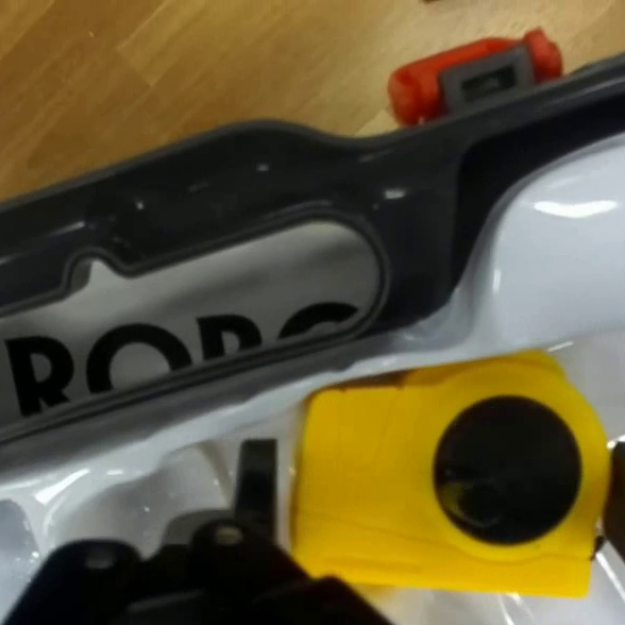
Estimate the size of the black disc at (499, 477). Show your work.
True span: about 3.0 cm
Opposite edges: (454, 523), (559, 418)
Span in the image = sqrt((559 - 454)^2 + (523 - 418)^2) = 148 px
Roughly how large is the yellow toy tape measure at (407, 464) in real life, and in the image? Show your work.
True span: about 6.4 cm
Opposite edges: (296, 457), (608, 477)
Span in the image = sqrt((608 - 296)^2 + (477 - 457)^2) = 313 px
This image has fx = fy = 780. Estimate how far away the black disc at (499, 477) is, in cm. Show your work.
Distance = focal length * true span / span in the image = 780 * 3.0 / 148 = 15.8 cm
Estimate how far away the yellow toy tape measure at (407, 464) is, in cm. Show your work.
Distance = focal length * true span / span in the image = 780 * 6.4 / 313 = 15.9 cm
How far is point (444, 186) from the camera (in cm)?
15.2
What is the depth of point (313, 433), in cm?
16.3
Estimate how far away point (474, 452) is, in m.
0.16
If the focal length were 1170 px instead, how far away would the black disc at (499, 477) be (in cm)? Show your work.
Distance = focal length * true span / span in the image = 1170 * 3.0 / 148 = 23.7 cm
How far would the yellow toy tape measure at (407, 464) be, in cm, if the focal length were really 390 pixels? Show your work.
Distance = focal length * true span / span in the image = 390 * 6.4 / 313 = 8.0 cm
